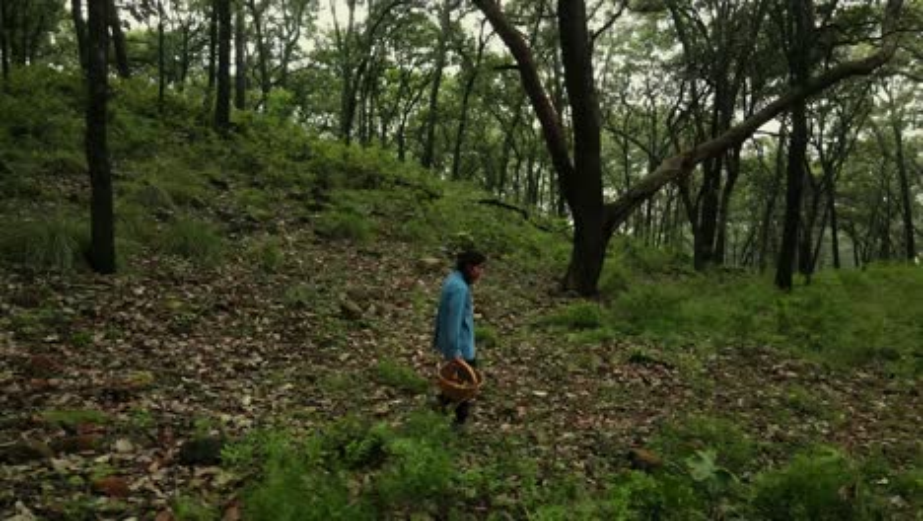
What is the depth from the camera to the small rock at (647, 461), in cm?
637.5
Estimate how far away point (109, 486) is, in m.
4.953
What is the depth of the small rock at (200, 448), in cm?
553.9
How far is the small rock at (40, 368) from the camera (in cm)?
662.5
